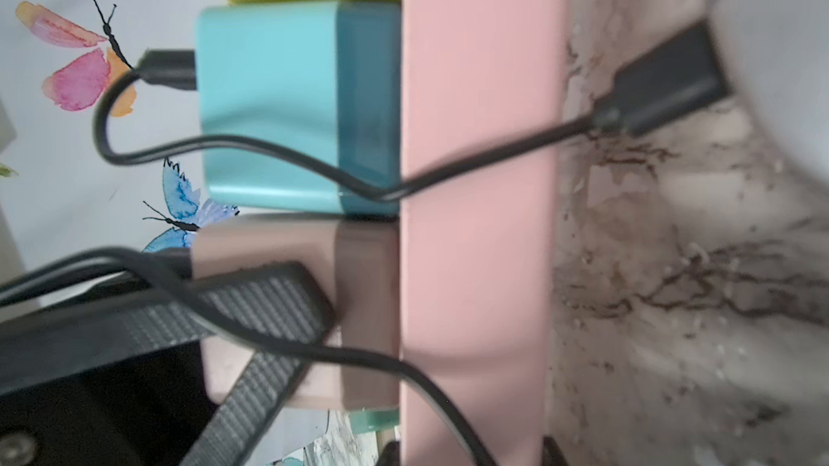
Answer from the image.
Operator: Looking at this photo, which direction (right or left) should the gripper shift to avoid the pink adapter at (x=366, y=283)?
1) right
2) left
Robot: 1
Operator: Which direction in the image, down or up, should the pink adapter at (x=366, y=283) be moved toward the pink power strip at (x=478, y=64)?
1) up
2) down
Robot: 1
